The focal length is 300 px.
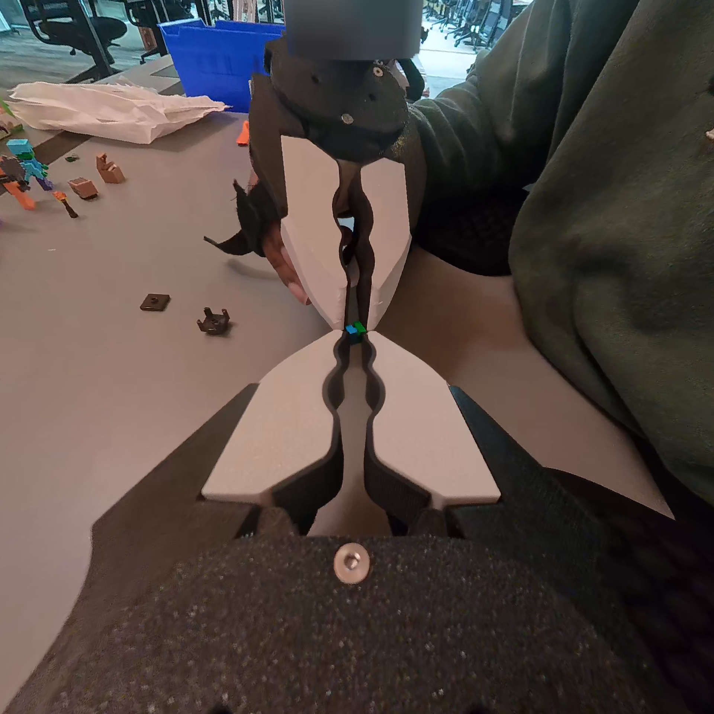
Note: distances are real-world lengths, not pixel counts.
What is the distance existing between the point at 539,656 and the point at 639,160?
26.8cm

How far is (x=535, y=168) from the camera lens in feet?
1.059

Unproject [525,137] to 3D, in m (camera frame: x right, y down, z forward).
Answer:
(0.163, -0.212, 0.290)

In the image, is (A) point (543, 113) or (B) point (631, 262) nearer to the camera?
(B) point (631, 262)

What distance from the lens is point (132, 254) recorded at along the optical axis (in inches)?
10.80

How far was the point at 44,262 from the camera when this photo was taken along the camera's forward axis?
0.259m

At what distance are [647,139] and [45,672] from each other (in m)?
0.317

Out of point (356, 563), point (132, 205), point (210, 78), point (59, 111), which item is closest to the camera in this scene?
point (356, 563)

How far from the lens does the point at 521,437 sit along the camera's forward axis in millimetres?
188

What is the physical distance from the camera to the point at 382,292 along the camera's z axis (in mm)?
144

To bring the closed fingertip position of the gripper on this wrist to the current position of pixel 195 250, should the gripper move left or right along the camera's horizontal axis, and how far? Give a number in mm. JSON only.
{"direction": "left", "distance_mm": 152}

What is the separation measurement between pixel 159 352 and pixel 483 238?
29.6cm

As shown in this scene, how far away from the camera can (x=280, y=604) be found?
44mm

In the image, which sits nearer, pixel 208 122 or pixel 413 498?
pixel 413 498

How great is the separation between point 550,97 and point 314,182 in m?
0.266

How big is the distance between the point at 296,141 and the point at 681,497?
278 millimetres

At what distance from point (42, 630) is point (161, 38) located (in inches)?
176.07

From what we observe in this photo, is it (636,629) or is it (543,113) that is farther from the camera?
(543,113)

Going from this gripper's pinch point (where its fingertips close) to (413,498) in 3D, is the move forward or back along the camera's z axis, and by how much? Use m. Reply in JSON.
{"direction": "back", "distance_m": 0.078}

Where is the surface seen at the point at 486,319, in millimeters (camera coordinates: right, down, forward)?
(109, -31, 250)

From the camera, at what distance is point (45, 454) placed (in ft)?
0.538

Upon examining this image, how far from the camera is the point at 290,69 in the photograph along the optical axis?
0.142m

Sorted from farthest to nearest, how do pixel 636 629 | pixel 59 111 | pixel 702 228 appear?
1. pixel 59 111
2. pixel 702 228
3. pixel 636 629

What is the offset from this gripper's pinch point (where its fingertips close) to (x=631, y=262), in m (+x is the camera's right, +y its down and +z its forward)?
(0.167, -0.048, 0.037)

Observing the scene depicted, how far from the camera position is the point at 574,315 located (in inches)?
8.64

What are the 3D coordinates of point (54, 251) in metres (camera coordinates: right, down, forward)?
(-0.272, -0.095, 0.269)

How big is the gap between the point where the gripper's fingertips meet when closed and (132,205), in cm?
34.2
